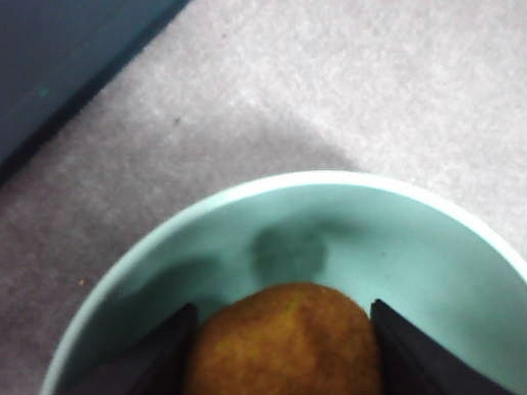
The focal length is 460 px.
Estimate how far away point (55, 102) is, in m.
0.15
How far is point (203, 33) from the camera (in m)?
0.16
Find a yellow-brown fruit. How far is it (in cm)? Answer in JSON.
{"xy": [283, 377], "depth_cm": 9.2}
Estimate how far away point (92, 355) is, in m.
0.10
